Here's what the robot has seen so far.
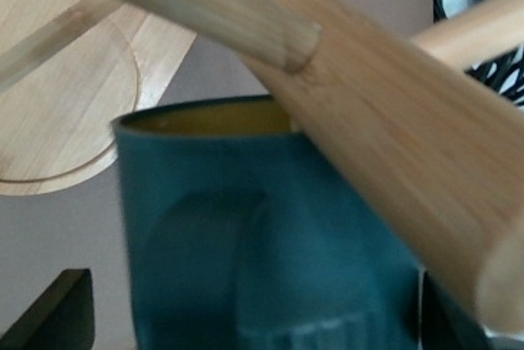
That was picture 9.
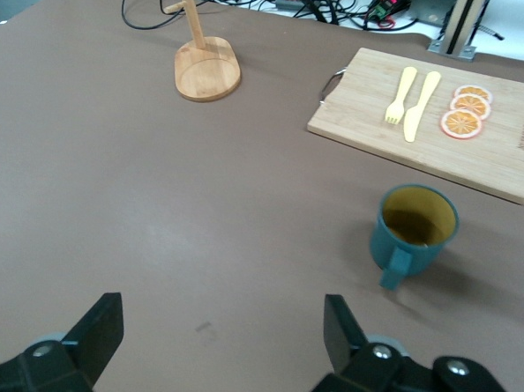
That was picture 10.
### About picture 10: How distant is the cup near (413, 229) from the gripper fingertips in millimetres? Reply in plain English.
The cup near (413, 229) sits 369 millimeters from the gripper's fingertips.

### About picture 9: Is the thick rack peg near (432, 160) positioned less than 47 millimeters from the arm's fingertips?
no

